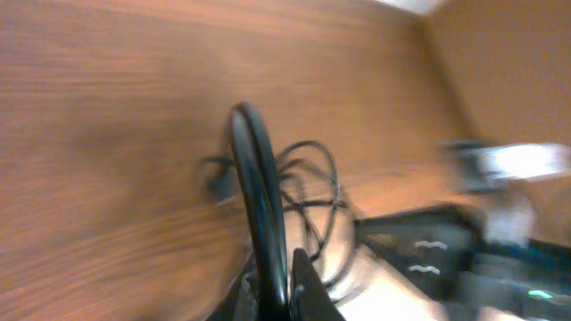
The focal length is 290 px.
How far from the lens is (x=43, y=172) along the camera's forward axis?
0.773ft

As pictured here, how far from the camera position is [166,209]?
0.921ft

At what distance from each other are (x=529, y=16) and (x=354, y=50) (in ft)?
1.530

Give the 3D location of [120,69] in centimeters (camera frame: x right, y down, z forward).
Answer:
(-17.3, -9.6, 30.1)

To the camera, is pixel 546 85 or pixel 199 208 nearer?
pixel 199 208

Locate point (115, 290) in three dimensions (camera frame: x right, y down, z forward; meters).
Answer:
(-0.141, 0.106, 0.237)

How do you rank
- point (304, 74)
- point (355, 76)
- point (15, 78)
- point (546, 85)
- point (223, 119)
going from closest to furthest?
point (15, 78), point (223, 119), point (304, 74), point (355, 76), point (546, 85)

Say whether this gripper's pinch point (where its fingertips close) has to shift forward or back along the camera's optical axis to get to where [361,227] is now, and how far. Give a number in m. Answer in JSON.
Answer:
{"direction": "forward", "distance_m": 0.158}

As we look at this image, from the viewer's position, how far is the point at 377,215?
1.496ft

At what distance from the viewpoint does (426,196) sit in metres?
0.558

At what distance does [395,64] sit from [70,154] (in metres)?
0.652

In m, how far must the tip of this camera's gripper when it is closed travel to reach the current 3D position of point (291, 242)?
0.261

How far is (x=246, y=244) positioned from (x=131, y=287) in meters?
0.115

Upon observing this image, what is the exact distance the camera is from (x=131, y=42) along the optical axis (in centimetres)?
31.9

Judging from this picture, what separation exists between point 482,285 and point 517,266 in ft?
0.097

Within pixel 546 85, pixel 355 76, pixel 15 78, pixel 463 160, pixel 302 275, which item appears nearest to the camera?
pixel 302 275

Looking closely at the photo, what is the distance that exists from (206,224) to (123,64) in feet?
0.625

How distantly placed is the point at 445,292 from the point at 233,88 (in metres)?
0.315

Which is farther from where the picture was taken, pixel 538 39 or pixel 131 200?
pixel 538 39

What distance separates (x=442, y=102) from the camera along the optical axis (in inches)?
29.94

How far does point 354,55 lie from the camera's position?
1.910 ft

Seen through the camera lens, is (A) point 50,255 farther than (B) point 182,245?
No

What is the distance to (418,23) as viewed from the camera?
33.80 inches

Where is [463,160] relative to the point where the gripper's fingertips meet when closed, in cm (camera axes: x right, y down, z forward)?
(13.7, -3.4, 12.5)

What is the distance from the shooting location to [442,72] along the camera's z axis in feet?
2.734

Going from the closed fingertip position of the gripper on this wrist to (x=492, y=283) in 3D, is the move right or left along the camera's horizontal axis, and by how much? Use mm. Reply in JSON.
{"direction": "right", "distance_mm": 144}

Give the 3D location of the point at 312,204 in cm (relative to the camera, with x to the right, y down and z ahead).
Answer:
(3.5, 5.8, 38.8)
